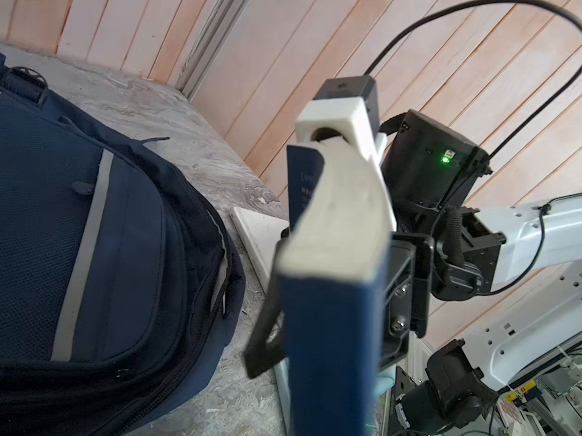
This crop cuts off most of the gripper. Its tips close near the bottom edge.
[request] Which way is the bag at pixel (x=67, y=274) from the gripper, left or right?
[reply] Left.
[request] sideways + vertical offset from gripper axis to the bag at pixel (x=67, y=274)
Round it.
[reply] 19cm left; 3cm down.
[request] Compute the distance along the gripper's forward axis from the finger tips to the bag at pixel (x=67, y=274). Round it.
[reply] Around 14cm.
